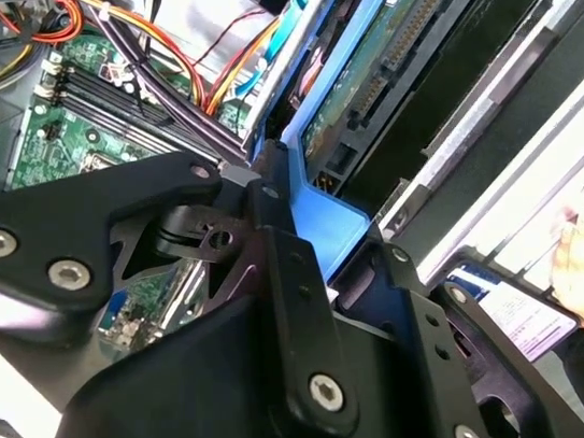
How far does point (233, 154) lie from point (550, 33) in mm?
175

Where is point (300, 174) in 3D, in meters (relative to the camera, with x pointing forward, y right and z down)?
(0.136, 0.003, -0.014)

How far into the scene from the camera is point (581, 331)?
57.0cm

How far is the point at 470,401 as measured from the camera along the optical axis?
7.8 cm

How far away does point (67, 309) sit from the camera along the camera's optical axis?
0.201 feet

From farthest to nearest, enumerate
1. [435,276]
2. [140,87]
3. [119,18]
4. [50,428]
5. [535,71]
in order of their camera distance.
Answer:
[435,276], [140,87], [119,18], [535,71], [50,428]

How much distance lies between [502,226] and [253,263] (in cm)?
36.7

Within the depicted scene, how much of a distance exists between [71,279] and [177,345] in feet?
0.06

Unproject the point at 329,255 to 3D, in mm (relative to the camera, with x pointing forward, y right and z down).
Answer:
(135, 12, 11)

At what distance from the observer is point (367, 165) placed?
0.15 m

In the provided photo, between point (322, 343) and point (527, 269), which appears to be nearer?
point (322, 343)

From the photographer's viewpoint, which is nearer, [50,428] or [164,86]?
[50,428]

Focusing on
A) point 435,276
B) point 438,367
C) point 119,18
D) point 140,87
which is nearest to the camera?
point 438,367

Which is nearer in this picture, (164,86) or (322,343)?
(322,343)

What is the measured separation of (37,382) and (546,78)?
0.606 ft

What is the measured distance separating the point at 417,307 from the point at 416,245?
10.7 cm

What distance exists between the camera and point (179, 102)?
26.2 centimetres

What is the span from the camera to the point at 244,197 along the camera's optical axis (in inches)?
4.53

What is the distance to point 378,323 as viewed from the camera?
0.11 m

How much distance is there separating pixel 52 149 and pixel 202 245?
0.993ft

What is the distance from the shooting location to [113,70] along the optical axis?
0.30 meters

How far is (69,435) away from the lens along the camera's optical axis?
5.1 cm

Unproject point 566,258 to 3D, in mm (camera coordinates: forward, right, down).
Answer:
(390, 249, 36)
